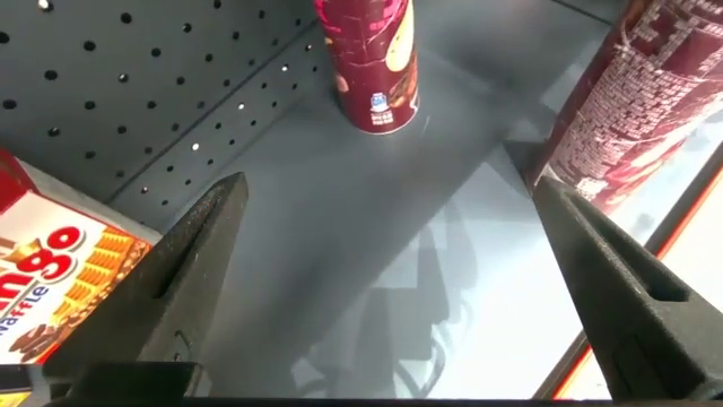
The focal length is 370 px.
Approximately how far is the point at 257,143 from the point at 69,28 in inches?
6.06

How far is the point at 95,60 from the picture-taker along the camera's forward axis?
7.92 inches

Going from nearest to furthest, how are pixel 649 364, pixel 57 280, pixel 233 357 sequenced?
pixel 649 364 < pixel 57 280 < pixel 233 357

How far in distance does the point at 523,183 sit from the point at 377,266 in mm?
127

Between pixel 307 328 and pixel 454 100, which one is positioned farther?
pixel 454 100

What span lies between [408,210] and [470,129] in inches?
3.47

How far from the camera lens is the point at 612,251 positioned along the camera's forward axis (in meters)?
0.091

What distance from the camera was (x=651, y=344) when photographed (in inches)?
2.93

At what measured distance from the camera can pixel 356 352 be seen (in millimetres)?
248

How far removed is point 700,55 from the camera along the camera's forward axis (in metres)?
0.128

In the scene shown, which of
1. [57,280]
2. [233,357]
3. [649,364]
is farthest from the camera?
[233,357]

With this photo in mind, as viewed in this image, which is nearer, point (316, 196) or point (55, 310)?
point (55, 310)

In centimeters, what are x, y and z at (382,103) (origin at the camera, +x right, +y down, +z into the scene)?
(1.6, -7.5, 27.2)

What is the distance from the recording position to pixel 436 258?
0.869 feet

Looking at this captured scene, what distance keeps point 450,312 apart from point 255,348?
137 millimetres

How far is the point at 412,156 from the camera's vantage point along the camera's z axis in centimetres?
29.8

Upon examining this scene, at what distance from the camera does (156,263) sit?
0.276ft

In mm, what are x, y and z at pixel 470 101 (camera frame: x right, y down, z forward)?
(94, -89, 315)

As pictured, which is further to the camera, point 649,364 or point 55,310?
point 55,310

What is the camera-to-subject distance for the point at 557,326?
0.784ft

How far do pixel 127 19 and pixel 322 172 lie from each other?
0.160 m

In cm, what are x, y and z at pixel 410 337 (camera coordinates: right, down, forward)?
(3.3, 8.8, 24.7)

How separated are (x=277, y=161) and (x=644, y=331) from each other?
279 millimetres
